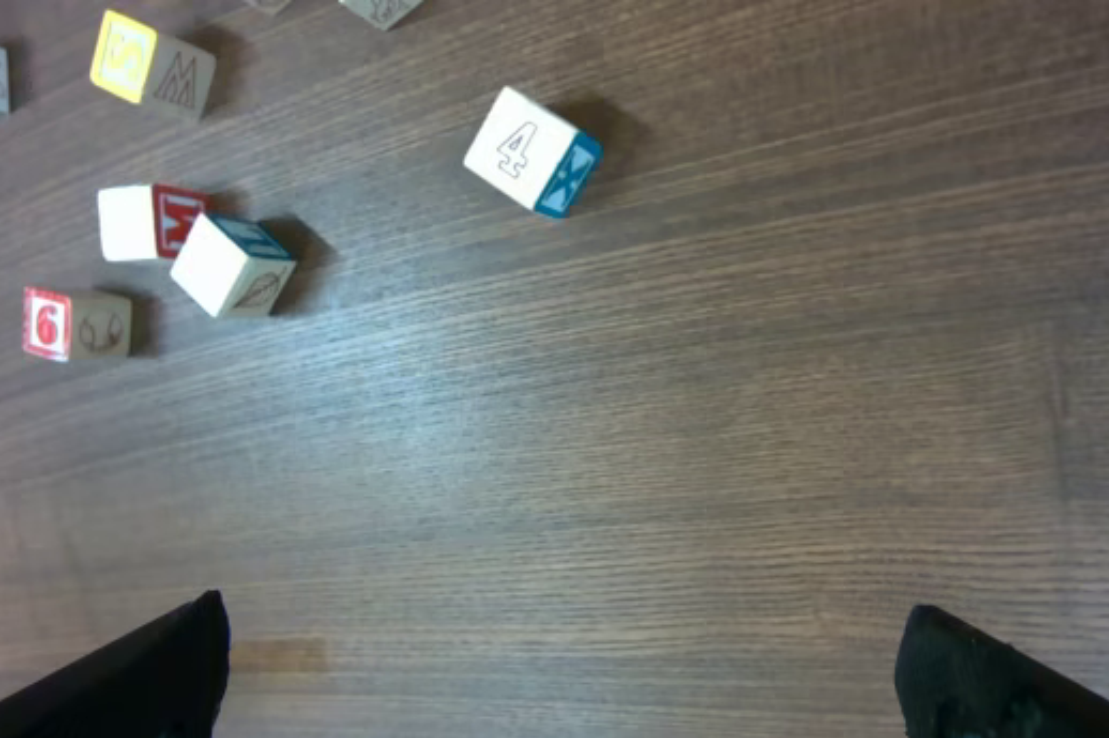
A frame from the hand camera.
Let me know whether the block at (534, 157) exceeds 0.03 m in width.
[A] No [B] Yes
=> [B]
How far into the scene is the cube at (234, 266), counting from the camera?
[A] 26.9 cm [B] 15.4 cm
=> [A]
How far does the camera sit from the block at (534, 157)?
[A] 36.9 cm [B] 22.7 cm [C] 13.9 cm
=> [B]
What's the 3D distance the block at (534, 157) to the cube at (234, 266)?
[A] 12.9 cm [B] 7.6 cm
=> [A]
